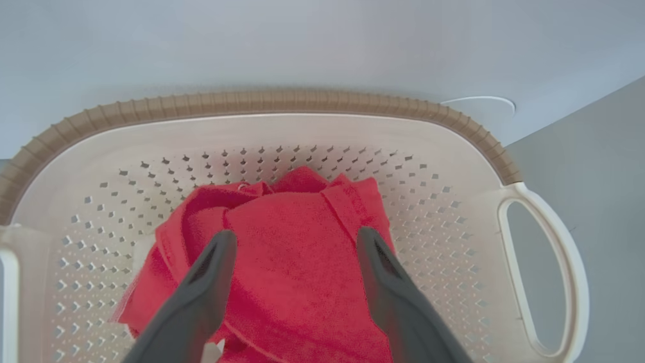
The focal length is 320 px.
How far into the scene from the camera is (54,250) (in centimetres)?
17.7

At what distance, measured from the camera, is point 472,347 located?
0.20 metres

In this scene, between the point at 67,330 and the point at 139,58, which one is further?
the point at 67,330

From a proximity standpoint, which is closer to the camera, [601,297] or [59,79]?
[59,79]

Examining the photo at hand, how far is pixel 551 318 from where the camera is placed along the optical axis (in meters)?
0.35

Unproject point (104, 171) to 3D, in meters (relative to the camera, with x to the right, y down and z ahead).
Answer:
(-0.130, -0.006, 0.178)

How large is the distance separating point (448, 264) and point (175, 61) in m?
0.21

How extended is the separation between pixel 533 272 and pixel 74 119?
455 mm

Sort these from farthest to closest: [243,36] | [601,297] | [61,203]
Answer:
[601,297] → [61,203] → [243,36]

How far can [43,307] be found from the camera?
6.73 inches

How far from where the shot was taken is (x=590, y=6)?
135 mm

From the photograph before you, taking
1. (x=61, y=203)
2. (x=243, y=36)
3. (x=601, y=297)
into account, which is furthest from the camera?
(x=601, y=297)

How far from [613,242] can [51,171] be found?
0.60m

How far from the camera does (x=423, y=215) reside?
23.5 cm

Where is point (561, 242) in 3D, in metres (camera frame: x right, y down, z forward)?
(0.116, 0.030, 0.153)

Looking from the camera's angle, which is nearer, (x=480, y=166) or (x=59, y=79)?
(x=59, y=79)

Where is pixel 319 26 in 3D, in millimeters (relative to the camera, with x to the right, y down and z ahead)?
(-1, -63, 127)

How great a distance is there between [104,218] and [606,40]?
0.31 m

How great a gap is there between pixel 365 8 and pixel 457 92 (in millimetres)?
100

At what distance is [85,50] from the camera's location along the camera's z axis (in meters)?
0.12

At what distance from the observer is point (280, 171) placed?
0.22m

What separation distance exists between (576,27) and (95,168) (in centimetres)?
26.2

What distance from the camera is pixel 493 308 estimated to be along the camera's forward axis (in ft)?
0.64
